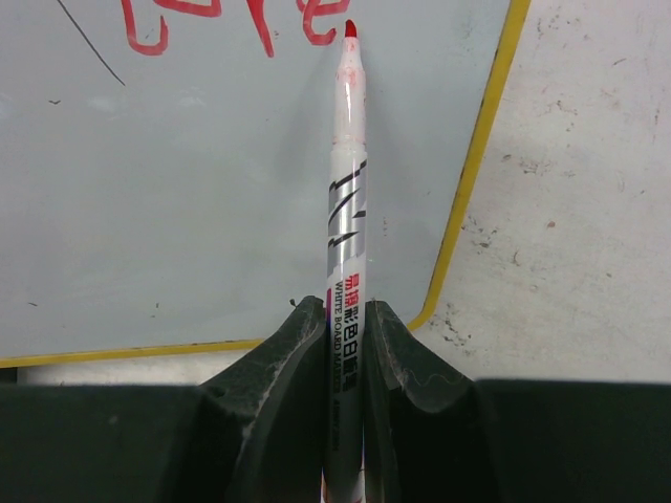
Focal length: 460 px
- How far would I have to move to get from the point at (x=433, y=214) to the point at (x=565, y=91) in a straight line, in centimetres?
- about 16.9 centimetres
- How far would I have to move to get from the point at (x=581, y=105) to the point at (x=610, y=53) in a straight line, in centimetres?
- about 4.1 centimetres
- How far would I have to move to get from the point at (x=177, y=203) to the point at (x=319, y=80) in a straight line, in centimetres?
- about 6.6 centimetres
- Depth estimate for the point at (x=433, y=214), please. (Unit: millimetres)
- about 157 millimetres
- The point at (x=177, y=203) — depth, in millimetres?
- about 157 millimetres
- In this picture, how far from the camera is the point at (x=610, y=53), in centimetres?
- about 26.8 centimetres
